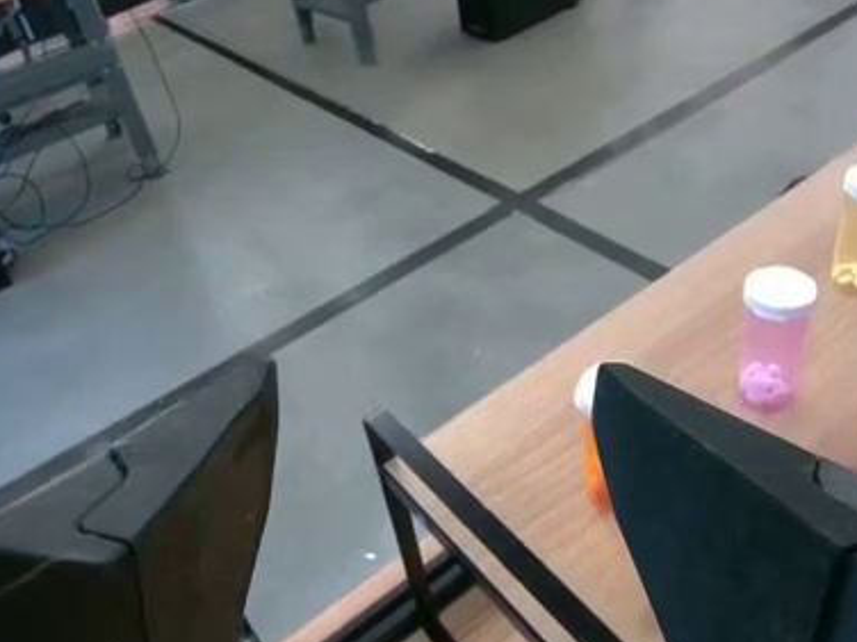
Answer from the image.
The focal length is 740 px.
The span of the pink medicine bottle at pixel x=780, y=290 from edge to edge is 2.3 centimetres.
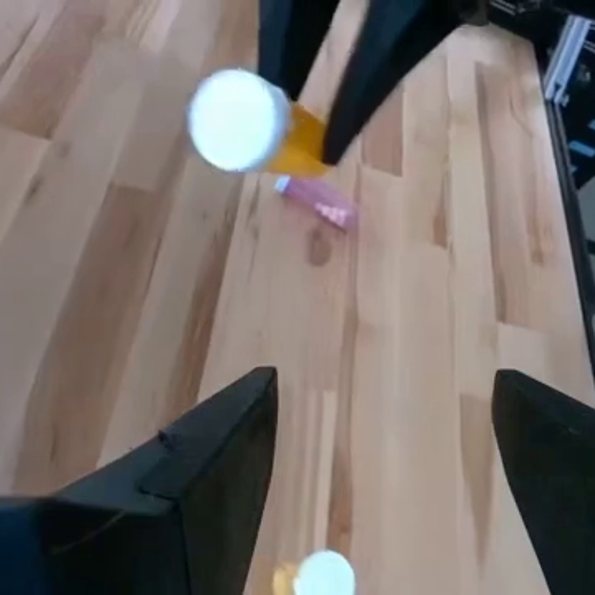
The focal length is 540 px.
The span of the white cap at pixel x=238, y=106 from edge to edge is 2.6 centimetres.
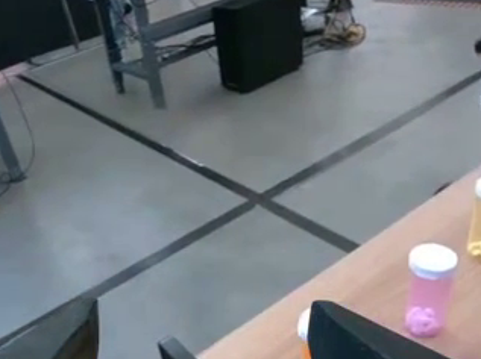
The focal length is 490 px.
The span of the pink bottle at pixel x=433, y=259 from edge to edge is 2.3 centimetres.
